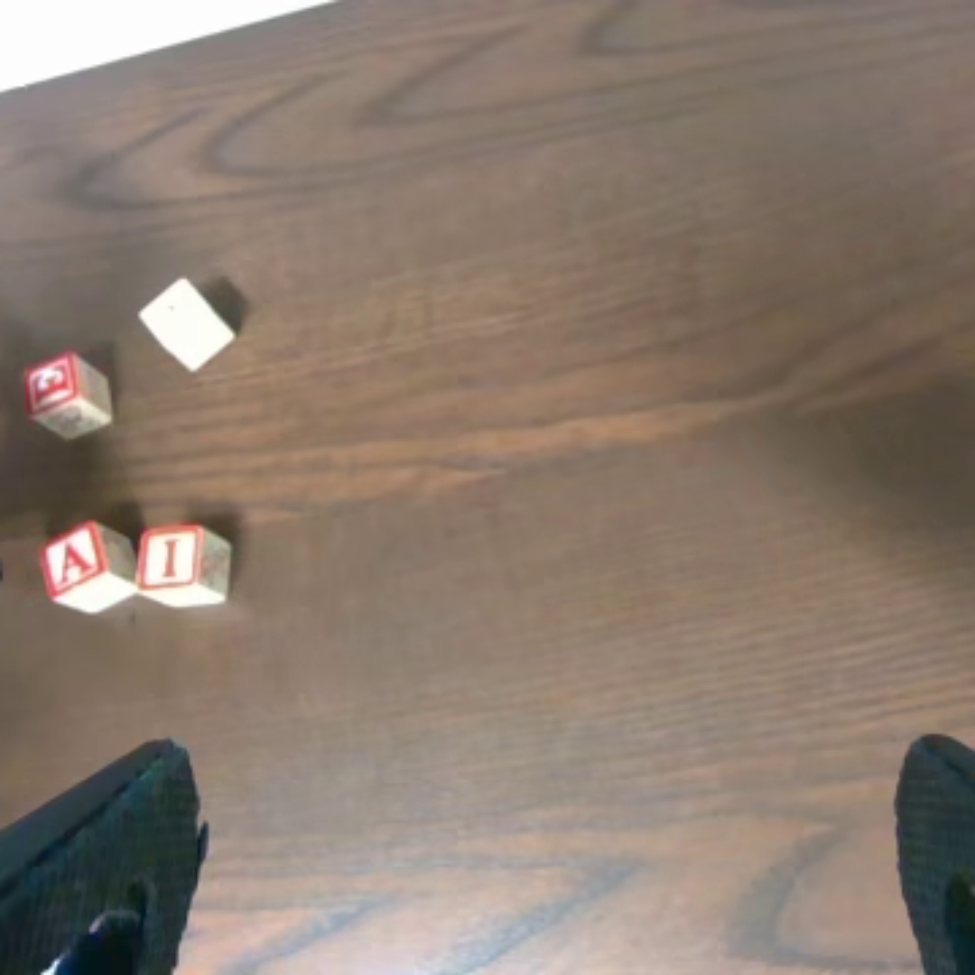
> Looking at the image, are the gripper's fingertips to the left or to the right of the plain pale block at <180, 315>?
right
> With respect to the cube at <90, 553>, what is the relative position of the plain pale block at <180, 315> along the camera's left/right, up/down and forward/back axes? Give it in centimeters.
right: 2.6, up: 12.1, forward: 4.1
